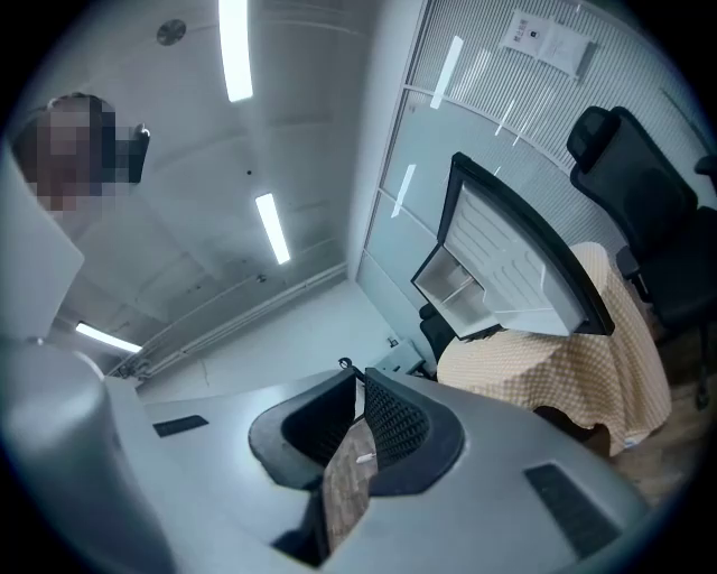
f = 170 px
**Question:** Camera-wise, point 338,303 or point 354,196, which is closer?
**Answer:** point 354,196

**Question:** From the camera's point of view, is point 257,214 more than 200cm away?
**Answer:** yes

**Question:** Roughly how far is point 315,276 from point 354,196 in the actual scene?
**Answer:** approximately 177cm

